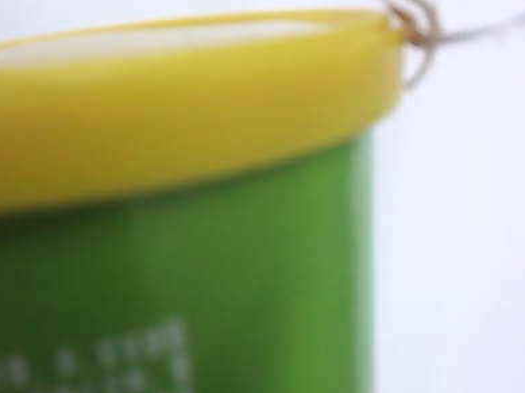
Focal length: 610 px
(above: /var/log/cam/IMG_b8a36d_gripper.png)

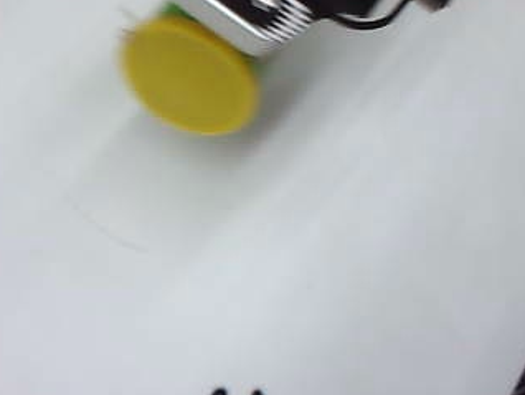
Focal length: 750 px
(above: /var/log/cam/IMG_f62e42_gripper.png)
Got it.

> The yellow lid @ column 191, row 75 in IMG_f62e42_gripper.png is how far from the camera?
334 mm
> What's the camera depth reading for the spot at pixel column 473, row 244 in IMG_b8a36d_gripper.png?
171 mm
